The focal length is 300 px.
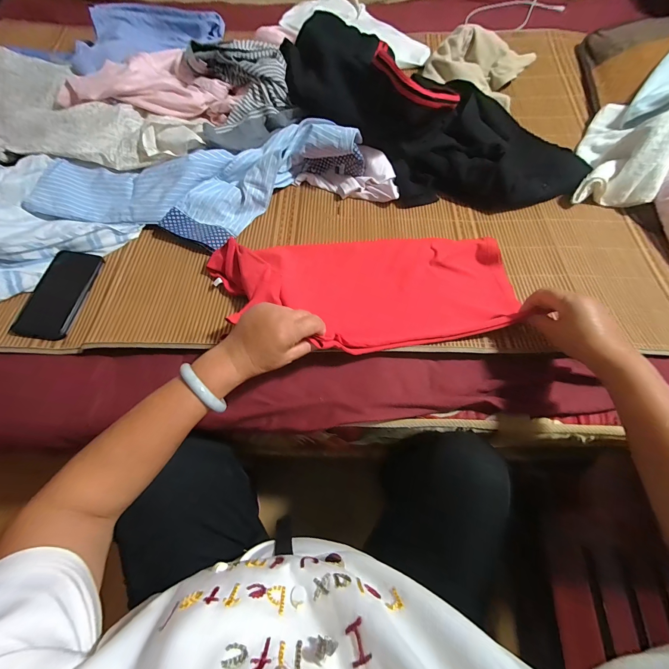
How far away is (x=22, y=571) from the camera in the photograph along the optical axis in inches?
8.74

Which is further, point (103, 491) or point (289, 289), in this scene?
point (289, 289)

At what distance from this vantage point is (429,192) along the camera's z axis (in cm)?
64.1

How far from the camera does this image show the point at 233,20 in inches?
33.63

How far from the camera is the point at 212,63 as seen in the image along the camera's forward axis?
0.605 m

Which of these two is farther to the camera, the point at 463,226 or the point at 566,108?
the point at 566,108

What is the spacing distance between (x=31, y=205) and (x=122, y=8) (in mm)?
631

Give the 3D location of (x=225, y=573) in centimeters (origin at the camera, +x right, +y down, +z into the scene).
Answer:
(-10.2, 22.2, 28.0)

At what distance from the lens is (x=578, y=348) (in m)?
0.380

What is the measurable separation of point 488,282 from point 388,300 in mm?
178

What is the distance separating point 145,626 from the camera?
0.780 feet

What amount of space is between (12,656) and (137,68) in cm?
89.1

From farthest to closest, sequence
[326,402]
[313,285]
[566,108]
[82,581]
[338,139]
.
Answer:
[566,108] > [338,139] > [313,285] > [326,402] > [82,581]

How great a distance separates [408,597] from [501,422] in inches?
11.75

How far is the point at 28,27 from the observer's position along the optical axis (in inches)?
34.67

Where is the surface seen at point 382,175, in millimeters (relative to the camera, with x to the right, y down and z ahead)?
(96, -321, 607)

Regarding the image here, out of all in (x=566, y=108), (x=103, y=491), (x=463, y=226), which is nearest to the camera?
(x=103, y=491)

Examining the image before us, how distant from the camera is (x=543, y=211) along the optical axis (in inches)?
24.28

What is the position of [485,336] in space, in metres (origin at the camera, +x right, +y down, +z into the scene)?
(0.241, 0.003, 0.479)

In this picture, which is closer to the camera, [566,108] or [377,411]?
[377,411]

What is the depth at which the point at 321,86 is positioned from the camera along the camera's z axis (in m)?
0.569

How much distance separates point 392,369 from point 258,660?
0.341 metres

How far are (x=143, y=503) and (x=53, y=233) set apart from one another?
47.9 cm
